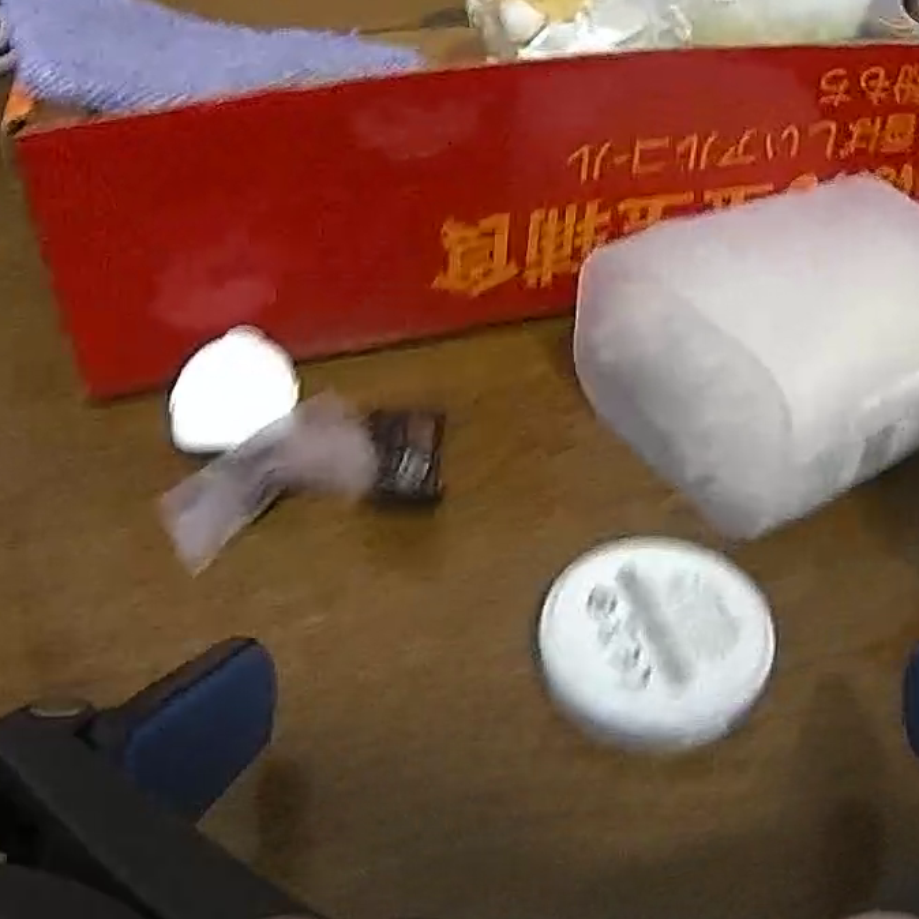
the white round lid at column 652, row 636 est. width: 0.041 m
